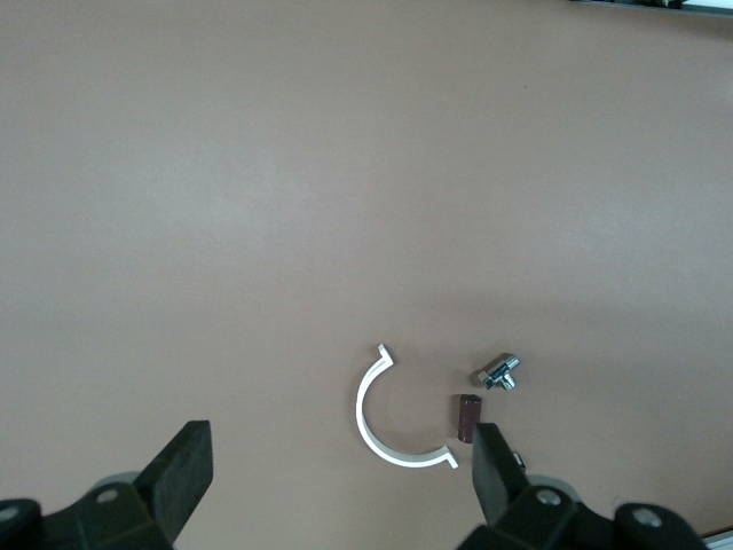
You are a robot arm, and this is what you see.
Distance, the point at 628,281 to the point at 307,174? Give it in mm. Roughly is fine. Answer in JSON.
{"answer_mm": 470}
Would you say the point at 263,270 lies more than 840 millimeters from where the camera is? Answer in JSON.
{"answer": false}
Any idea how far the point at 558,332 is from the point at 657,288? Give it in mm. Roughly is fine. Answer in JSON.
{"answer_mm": 153}
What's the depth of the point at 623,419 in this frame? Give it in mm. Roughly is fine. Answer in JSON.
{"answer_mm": 634}
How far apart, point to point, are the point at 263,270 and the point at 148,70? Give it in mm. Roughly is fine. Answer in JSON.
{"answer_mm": 313}
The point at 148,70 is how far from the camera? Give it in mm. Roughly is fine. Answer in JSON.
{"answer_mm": 598}
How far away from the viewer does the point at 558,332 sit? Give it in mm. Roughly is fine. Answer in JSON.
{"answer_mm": 623}
